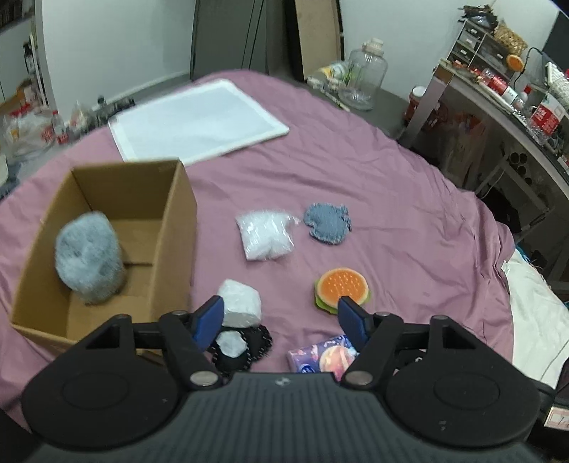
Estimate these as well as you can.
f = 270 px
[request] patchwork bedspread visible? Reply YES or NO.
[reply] NO.
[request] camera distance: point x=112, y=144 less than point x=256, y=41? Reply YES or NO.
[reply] YES.
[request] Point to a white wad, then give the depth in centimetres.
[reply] x=240, y=303, 24.2cm
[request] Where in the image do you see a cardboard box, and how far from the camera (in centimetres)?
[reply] x=178, y=228, 24.2cm
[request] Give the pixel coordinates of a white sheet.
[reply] x=199, y=121
